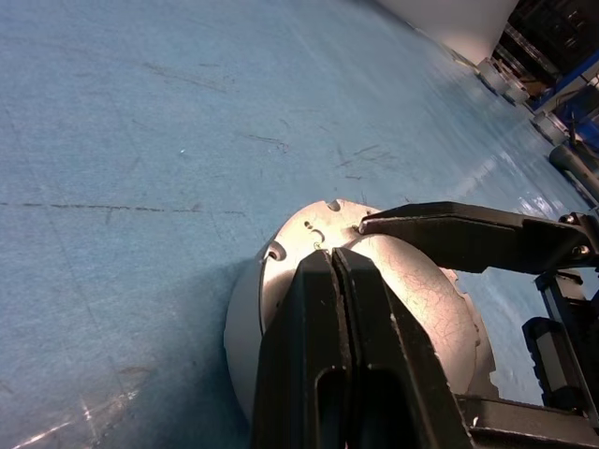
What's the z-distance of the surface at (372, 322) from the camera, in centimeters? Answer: 7 cm
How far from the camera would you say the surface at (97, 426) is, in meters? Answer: 0.10 m
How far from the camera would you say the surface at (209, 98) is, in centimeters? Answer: 21 cm
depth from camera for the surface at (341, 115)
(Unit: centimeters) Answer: 30 cm
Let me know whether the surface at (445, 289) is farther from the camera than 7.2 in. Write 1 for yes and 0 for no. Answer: 0
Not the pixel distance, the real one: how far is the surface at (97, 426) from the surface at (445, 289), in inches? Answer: 4 in
